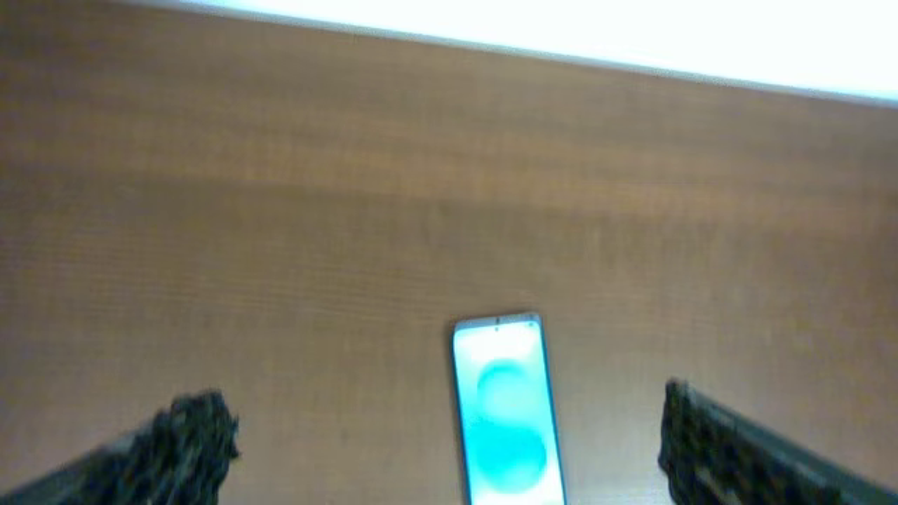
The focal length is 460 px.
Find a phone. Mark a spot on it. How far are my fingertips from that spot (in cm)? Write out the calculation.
Where the fingertips would meet: pixel (445, 414), depth ≈ 9.5 cm
Phone: pixel (510, 436), depth ≈ 35.2 cm
Ahead = object depth - fingertip depth = 35.2 - 9.5 = 25.7 cm
Right of the fingertips ≈ 4.7 cm
Down from the fingertips ≈ 10.8 cm
Straight-line distance = √(ahead² + right² + down²) = √(25.7² + 4.7² + 10.8²) = 28.3 cm
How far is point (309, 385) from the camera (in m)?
0.342
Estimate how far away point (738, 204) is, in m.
0.419
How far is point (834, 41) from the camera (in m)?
0.399
